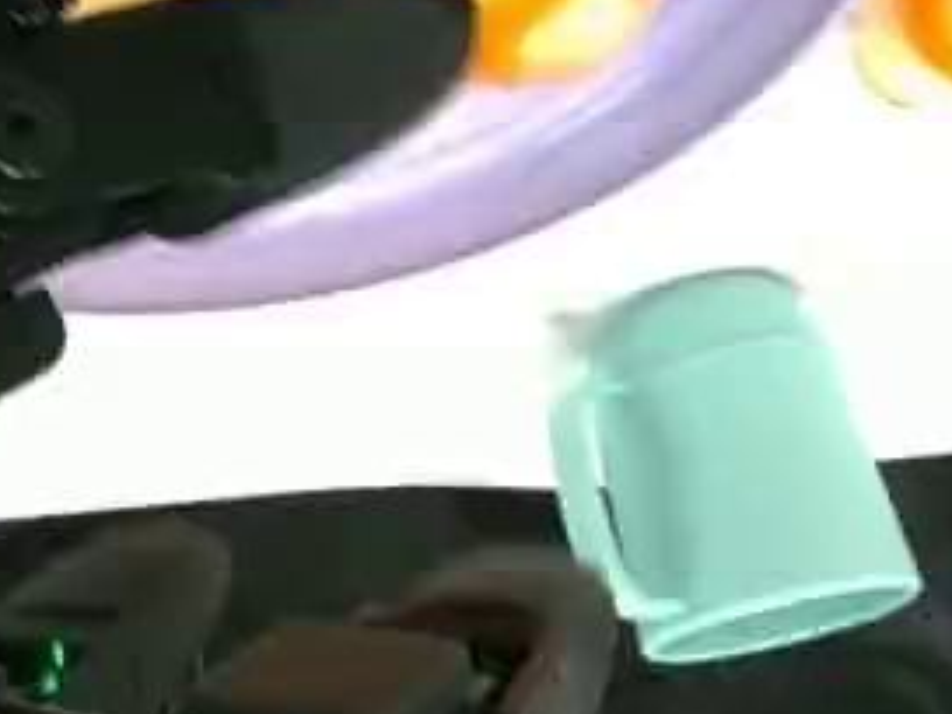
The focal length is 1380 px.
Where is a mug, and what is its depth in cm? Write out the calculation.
Location: (729, 502)
Edge pixels: (567, 533), (852, 418)
Size in the image = sqrt((852 - 567)**2 + (533 - 418)**2) = 307 px
Actual size ~ 8.5 cm
Distance = focal length * actual size / size in the image = 1380 * 8.5 / 307 = 38.2 cm
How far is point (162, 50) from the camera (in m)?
0.09
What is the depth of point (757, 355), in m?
0.38
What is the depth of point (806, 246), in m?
0.38
